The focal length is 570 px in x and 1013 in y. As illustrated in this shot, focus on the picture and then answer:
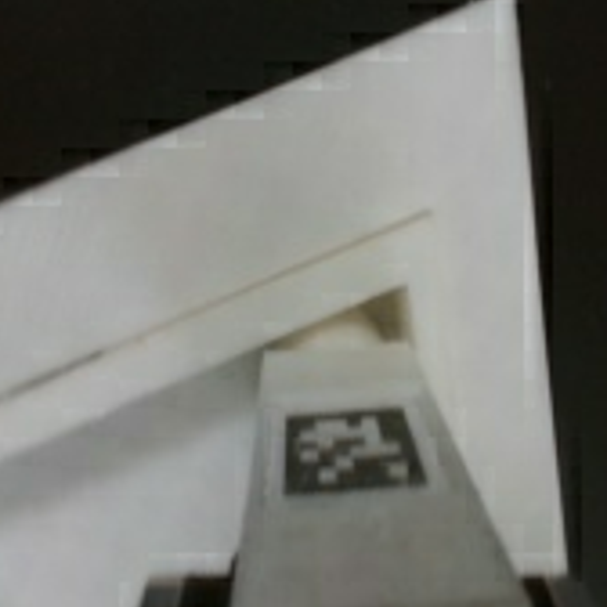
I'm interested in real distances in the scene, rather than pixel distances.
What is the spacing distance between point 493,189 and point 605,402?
0.061 meters

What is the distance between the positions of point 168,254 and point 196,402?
37 millimetres

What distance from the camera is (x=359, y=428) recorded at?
0.288ft

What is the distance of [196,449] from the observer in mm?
150

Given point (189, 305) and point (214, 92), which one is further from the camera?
point (214, 92)

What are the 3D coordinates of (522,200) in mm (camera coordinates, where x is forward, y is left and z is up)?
(115, -45, 12)

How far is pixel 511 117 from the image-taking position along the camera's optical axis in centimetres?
11.3

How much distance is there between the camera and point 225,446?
150mm

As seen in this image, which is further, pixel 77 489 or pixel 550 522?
pixel 77 489

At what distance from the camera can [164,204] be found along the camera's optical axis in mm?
116

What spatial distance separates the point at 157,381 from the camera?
120 mm

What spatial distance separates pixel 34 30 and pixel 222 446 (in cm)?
7.2

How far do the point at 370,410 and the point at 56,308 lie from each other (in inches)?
2.65

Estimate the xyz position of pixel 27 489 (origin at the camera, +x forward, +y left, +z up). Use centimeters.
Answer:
(15.1, 7.1, -2.7)

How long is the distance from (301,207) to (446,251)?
3.0 centimetres

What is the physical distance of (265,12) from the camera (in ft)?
0.453

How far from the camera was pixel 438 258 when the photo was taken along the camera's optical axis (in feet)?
0.382

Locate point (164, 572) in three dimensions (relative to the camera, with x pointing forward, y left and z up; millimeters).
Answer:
(154, 37, -41)

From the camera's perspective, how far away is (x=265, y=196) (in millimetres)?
115

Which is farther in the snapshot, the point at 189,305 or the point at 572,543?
the point at 572,543

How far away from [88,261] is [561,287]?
114mm
